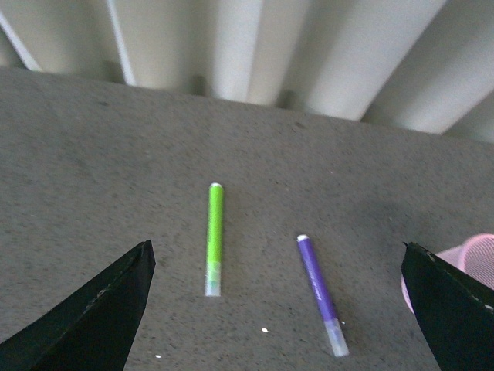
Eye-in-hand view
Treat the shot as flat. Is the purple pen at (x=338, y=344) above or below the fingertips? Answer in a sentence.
In the shot, the purple pen at (x=338, y=344) is below the fingertips.

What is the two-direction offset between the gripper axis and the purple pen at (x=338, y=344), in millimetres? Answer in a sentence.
The in-plane displacement from the gripper axis to the purple pen at (x=338, y=344) amounts to 87 mm right and 229 mm down.

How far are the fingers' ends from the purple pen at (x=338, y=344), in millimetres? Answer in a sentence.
Right now, the purple pen at (x=338, y=344) is 272 mm from the gripper tips.

